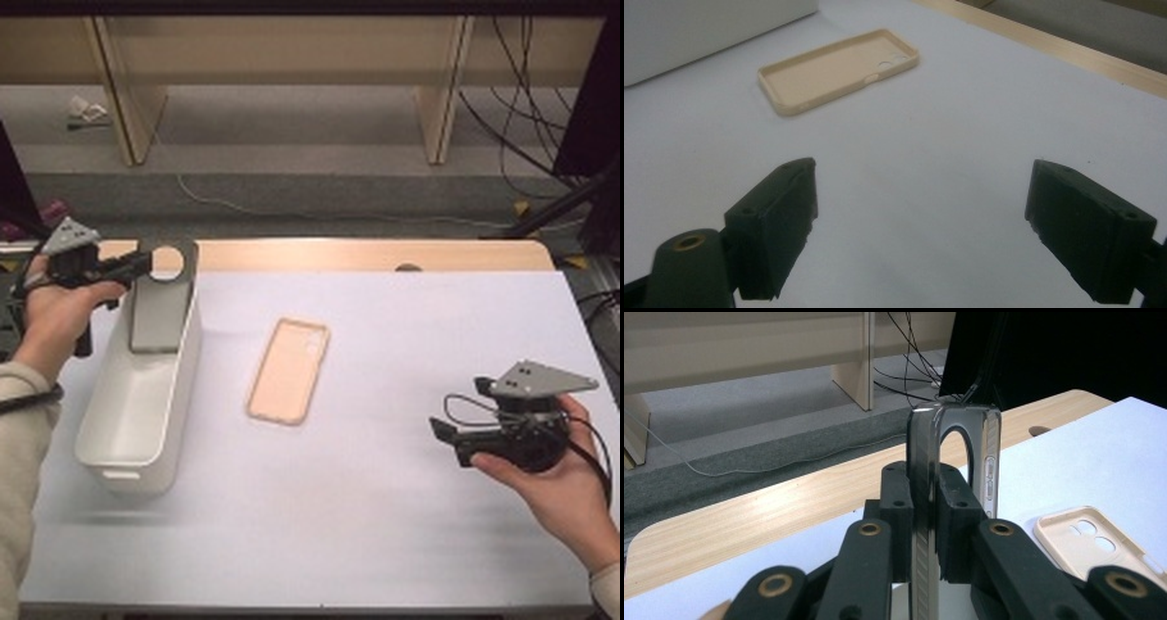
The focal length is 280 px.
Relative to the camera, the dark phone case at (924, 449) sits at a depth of 3.8 inches.
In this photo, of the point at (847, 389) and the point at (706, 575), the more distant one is the point at (847, 389).
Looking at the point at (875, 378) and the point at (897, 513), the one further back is the point at (875, 378).
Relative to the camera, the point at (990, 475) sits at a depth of 4.6 inches.
